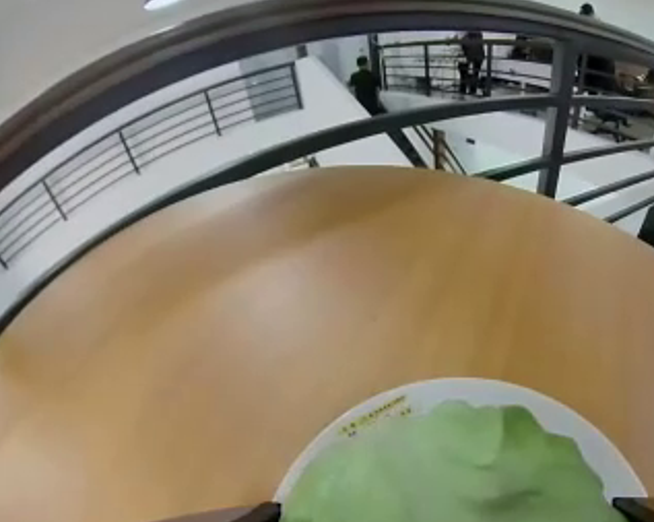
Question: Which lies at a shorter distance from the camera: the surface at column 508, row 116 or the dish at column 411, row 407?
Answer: the dish at column 411, row 407

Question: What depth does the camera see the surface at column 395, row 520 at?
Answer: about 59 millimetres

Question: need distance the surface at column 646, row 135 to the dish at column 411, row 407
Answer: about 3635 millimetres

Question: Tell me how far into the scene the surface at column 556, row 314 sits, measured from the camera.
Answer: about 143 millimetres

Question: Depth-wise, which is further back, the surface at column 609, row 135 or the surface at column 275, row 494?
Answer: the surface at column 609, row 135

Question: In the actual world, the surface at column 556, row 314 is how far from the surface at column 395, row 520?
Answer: about 148 millimetres

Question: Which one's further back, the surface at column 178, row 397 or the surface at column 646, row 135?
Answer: the surface at column 646, row 135

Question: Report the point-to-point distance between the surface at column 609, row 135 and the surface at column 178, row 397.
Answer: about 3813 millimetres

